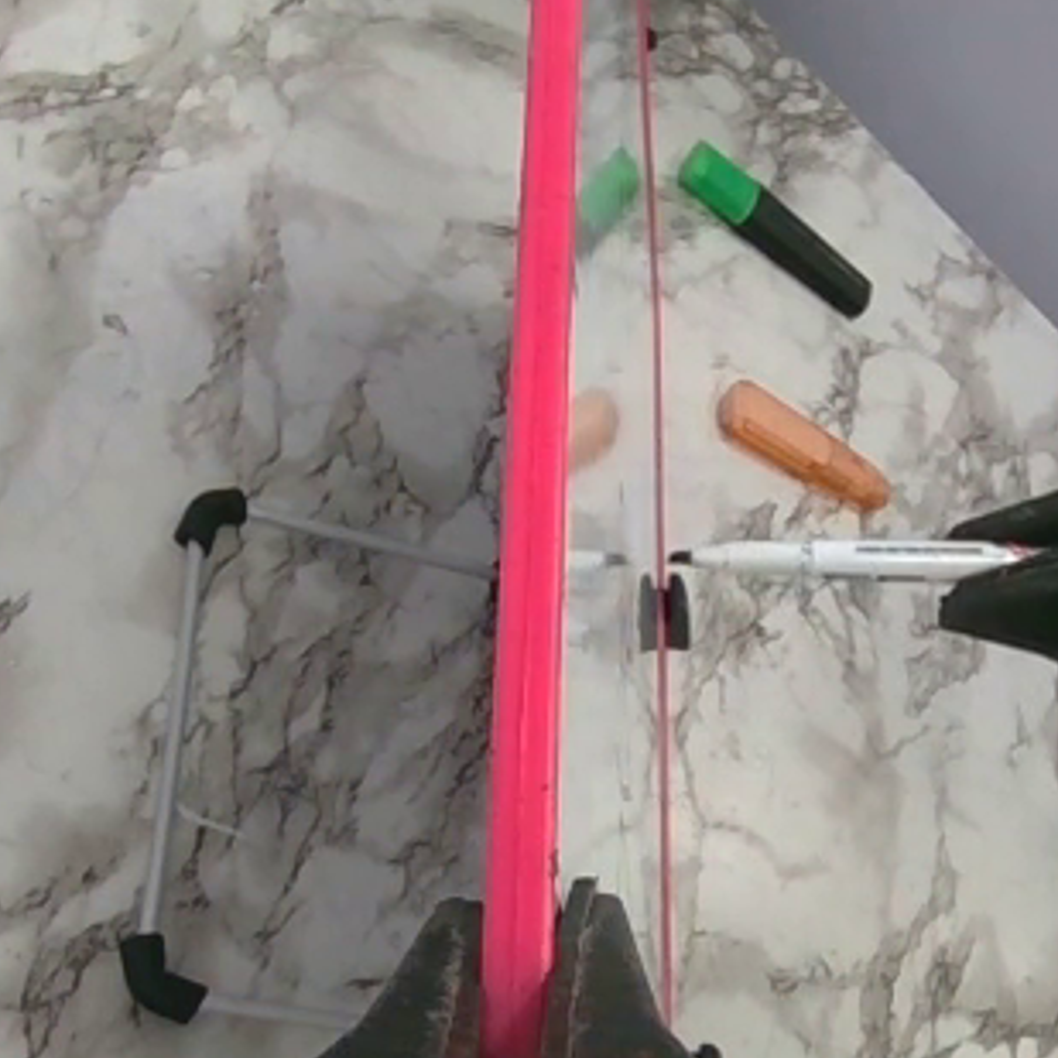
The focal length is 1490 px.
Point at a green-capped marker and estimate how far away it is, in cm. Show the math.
Location: (768, 220)
Endpoints: (684, 157), (869, 305)
Apparent span = √((869 − 684)² + (305 − 157)²) = 237 px
True span ≈ 10.8 cm
Distance from the camera = focal length × true span / apparent span = 1490 × 10.8 / 237 = 67.9 cm
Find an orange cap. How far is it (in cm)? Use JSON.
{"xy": [799, 443], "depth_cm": 59.9}
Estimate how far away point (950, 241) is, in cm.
77.2
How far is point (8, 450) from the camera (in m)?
0.40
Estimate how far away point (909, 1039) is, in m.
0.51
